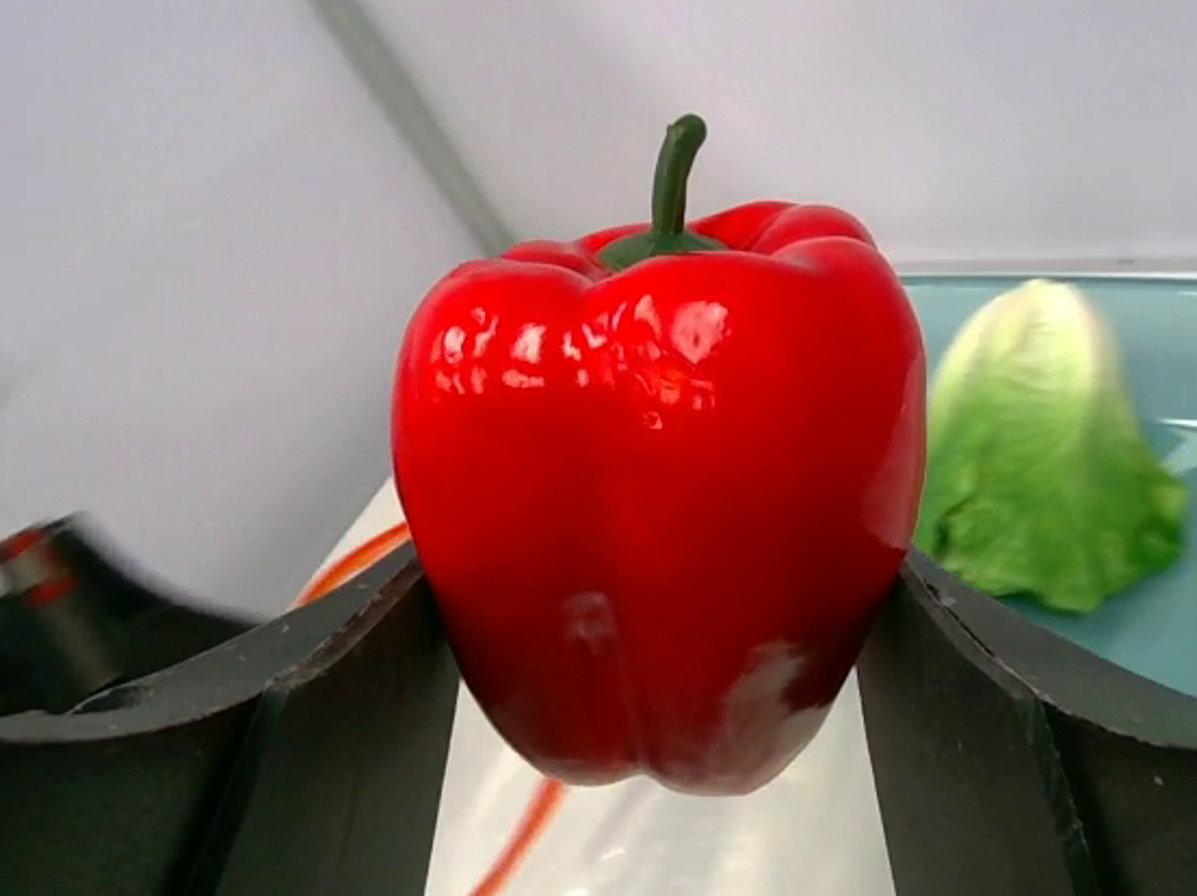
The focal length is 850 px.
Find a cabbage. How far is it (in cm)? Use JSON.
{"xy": [1053, 503], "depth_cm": 40.2}
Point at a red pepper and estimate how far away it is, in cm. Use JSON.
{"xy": [656, 425], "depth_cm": 9.0}
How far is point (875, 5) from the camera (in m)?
0.549
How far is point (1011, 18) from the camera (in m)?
0.517
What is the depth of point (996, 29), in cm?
52.6
